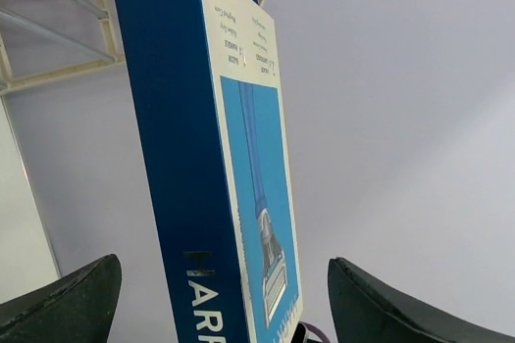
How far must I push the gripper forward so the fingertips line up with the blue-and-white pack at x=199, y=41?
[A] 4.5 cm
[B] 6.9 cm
[A]
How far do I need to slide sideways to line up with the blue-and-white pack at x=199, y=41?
left by 0.9 cm
